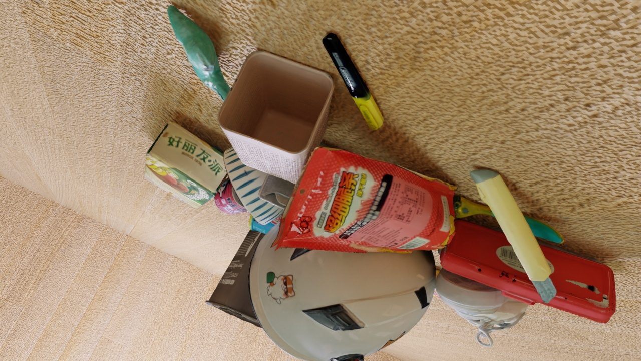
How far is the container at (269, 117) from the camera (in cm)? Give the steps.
Edges: (296, 61), (256, 169)
Real size across the view ~ 11.9 cm
Size in the image = sqrt((296 - 256)**2 + (169 - 61)**2) = 115 px
Focal length ~ 460 px
Distance from the camera = focal length * real size / size in the image = 460 * 11.9 / 115 = 47.6 cm
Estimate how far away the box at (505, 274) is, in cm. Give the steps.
Edges: (439, 252), (615, 304)
Real size across the view ~ 23.4 cm
Size in the image = sqrt((615 - 439)**2 + (304 - 252)**2) = 184 px
Distance from the camera = focal length * real size / size in the image = 460 * 23.4 / 184 = 58.5 cm
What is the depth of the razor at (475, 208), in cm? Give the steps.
Edges: (453, 205), (563, 239)
Real size across the view ~ 13.6 cm
Size in the image = sqrt((563 - 453)**2 + (239 - 205)**2) = 115 px
Distance from the camera = focal length * real size / size in the image = 460 * 13.6 / 115 = 54.4 cm
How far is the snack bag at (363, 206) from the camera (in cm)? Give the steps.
Edges: (283, 213), (454, 226)
Real size across the view ~ 18.7 cm
Size in the image = sqrt((454 - 283)**2 + (226 - 213)**2) = 171 px
Distance from the camera = focal length * real size / size in the image = 460 * 18.7 / 171 = 50.3 cm
